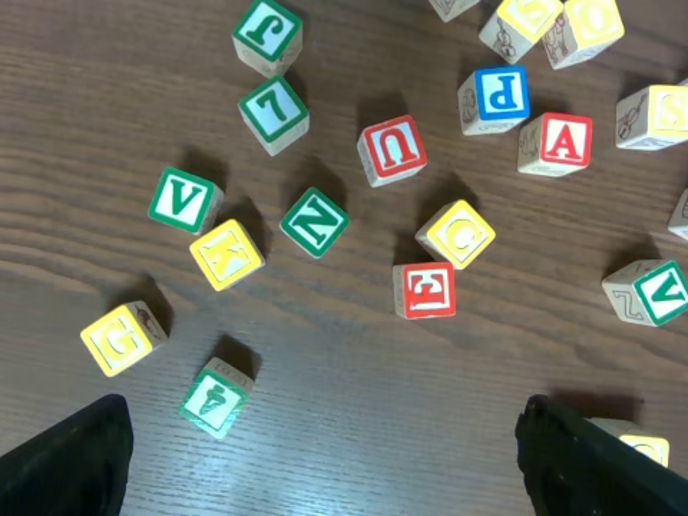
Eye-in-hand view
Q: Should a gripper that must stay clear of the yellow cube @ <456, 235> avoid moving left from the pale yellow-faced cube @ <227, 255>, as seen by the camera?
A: No.
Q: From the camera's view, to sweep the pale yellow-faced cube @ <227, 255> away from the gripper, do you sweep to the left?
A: Yes.
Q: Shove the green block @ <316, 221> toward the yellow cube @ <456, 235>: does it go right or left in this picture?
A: Right.
